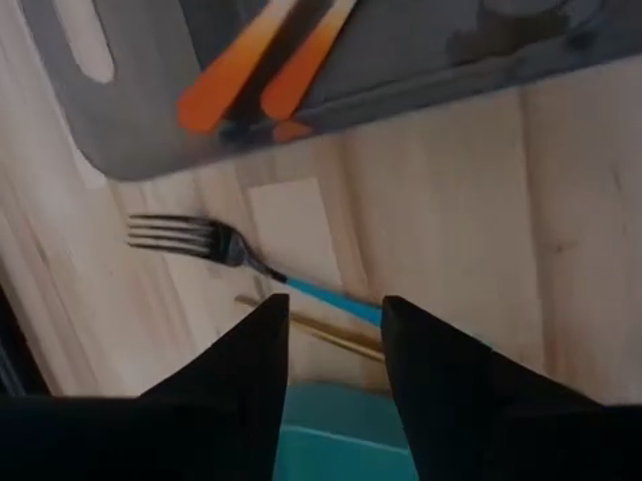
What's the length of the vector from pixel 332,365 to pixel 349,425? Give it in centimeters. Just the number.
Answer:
4.6
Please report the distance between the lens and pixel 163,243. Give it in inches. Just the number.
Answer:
10.5
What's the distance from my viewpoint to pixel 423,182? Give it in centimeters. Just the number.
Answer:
20.2
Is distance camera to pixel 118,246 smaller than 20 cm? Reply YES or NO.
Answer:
NO
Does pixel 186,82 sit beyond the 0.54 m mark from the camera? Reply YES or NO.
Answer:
NO
